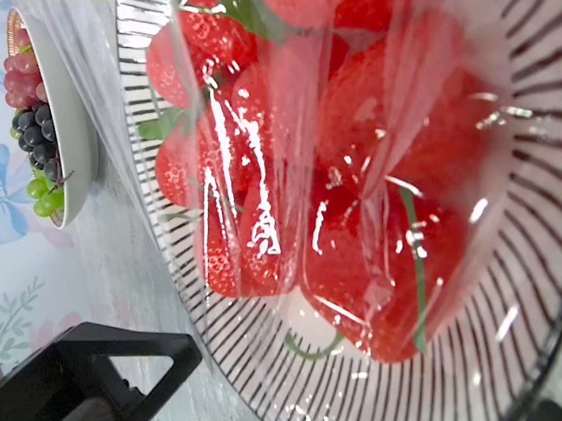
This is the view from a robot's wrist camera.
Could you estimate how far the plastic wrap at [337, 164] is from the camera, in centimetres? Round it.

12

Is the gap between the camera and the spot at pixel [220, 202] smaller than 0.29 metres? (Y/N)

Y

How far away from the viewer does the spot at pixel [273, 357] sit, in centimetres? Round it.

18

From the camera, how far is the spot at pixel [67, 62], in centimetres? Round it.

39

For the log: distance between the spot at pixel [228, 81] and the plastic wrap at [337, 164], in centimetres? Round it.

5

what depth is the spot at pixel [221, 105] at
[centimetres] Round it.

14

